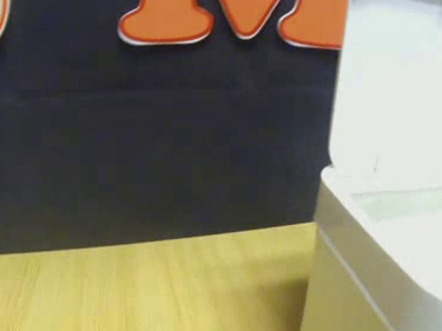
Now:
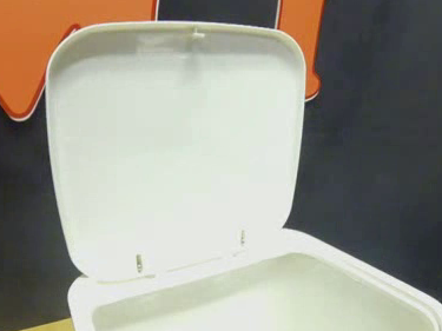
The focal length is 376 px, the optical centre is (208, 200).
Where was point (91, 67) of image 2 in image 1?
[376, 1]
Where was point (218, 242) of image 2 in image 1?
[433, 164]
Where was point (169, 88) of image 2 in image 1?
[426, 31]
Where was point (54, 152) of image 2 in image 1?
[342, 63]
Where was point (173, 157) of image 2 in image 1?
[421, 84]
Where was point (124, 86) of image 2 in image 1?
[397, 21]
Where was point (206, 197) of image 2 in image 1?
[435, 123]
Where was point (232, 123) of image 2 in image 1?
out of view
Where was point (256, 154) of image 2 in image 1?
out of view
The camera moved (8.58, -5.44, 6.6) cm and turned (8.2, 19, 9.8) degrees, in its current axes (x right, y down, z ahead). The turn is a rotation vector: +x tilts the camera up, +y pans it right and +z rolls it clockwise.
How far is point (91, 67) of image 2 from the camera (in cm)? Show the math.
In image 1: (376, 1)
Lens distortion: too large to triangulate
Estimated depth ≈ 20.6 cm
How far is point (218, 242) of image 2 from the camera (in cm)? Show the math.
In image 1: (433, 164)
Lens distortion: too large to triangulate
Estimated depth ≈ 30.1 cm
